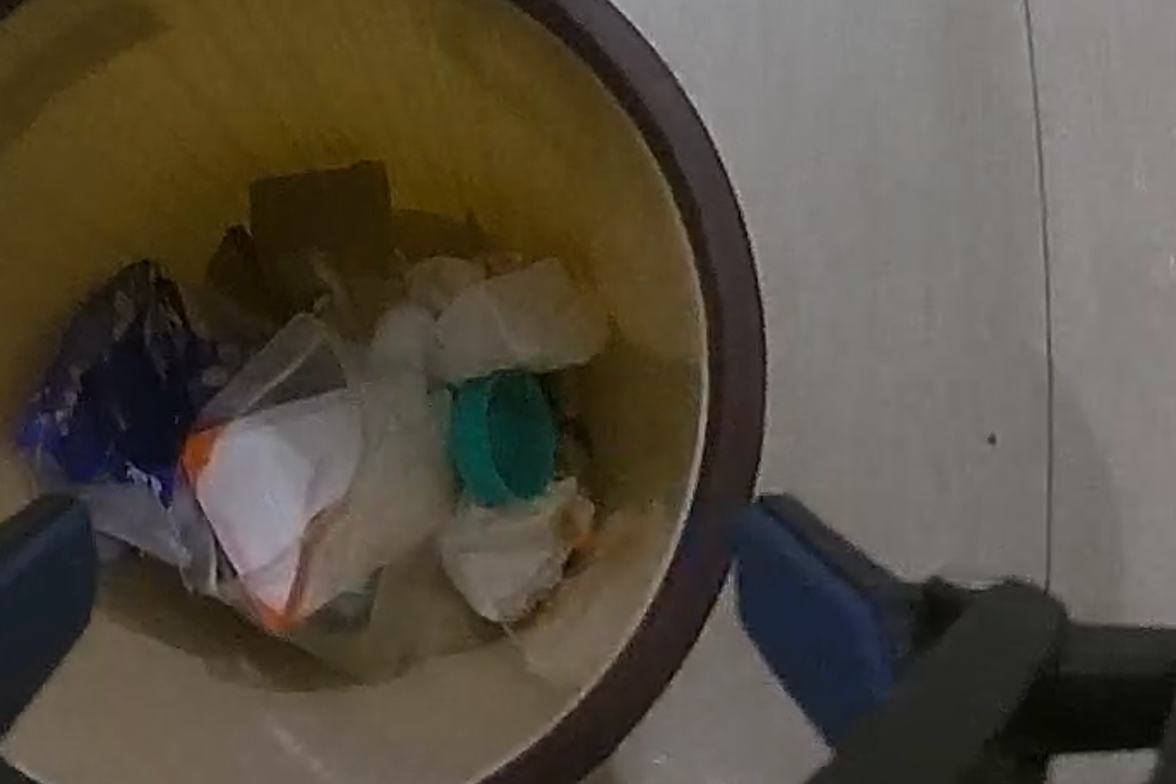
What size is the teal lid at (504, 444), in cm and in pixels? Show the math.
Physical size ~ 5.1 cm
Opposite edges: (504, 371), (504, 506)
Size in the image = 506 - 371 = 135 px
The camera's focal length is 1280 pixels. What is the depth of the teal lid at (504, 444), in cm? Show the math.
Depth = focal length * physical size / size in the image = 1280 * 5.1 / 135 = 48.4 cm
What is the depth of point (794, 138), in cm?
54.9
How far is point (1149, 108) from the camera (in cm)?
53.2
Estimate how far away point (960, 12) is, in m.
0.55
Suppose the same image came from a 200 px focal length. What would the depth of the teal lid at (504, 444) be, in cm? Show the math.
Depth = focal length * physical size / size in the image = 200 * 5.1 / 135 = 7.6 cm
